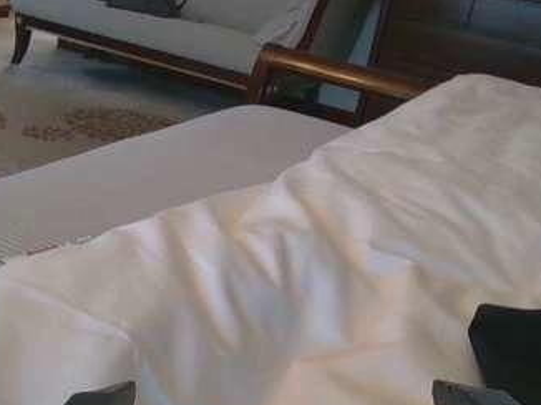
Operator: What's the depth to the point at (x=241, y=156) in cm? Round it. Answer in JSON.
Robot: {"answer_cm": 122}
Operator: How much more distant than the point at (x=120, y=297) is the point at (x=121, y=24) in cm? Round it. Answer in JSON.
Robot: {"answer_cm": 297}
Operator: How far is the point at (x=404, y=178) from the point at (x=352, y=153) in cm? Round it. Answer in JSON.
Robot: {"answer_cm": 10}
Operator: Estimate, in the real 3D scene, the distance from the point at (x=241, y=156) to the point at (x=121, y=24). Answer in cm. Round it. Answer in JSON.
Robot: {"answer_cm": 230}
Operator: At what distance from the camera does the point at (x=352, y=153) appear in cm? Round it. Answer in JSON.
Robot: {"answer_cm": 70}
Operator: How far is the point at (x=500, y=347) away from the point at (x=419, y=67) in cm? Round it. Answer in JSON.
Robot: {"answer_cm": 283}
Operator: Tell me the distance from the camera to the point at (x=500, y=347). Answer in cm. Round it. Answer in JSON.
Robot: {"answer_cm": 35}
